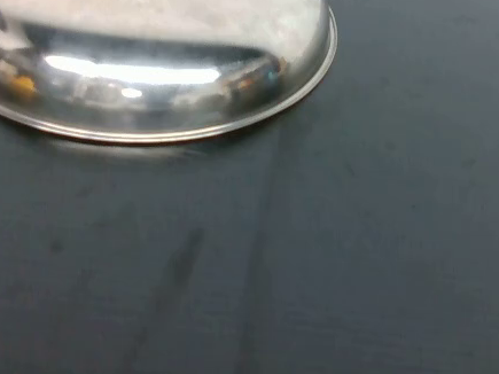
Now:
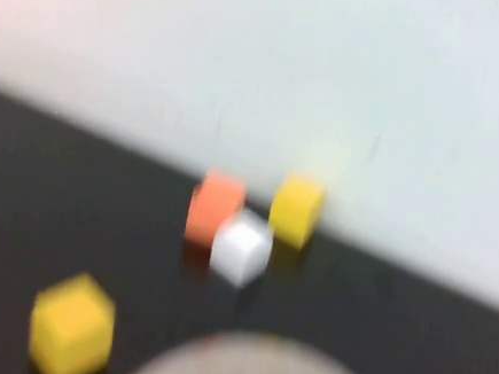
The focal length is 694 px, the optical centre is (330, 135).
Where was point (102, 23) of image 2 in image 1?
out of view
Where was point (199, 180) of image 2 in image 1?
out of view
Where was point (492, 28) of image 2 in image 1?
out of view
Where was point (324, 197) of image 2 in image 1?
out of view
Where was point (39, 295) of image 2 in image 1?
out of view
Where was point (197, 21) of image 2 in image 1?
out of view
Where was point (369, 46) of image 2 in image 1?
out of view
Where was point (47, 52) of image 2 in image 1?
out of view
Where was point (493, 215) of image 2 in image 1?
out of view
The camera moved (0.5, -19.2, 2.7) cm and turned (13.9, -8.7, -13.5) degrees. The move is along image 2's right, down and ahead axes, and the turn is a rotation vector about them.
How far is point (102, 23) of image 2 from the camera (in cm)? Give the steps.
In image 1: out of view, so can't triangulate
Depth by eye ~ 63.0 cm
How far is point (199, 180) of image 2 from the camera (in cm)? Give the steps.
In image 1: out of view, so can't triangulate
Depth by eye ~ 63.0 cm
